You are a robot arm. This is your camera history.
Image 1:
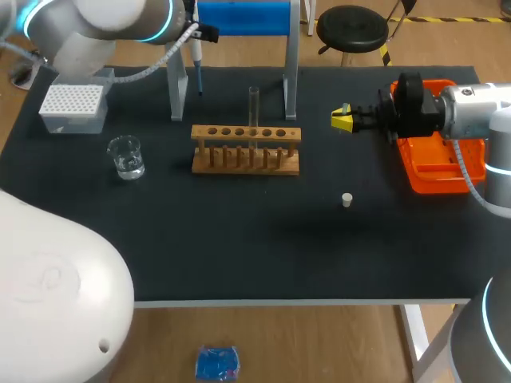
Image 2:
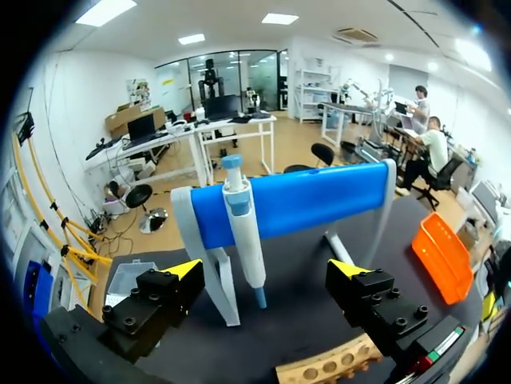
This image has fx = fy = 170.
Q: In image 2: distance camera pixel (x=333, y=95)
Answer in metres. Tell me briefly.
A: It's 3.86 m away.
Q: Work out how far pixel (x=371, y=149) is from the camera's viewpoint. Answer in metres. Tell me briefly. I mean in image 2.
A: It's about 2.11 m away.
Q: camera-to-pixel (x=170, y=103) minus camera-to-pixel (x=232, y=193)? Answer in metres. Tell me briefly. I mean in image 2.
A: by 4.06 m
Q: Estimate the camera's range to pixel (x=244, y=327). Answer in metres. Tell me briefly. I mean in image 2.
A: The depth is 0.27 m.
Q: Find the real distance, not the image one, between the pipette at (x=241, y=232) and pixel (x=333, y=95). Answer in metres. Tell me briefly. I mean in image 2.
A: That's roughly 5.18 m.
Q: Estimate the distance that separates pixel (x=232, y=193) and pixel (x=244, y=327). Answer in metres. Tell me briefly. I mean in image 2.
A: Approximately 0.29 m.
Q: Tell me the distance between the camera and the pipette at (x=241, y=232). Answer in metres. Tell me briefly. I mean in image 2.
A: I'd estimate 0.15 m.
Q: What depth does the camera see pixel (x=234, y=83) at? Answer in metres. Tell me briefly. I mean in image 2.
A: Roughly 4.41 m from the viewpoint.
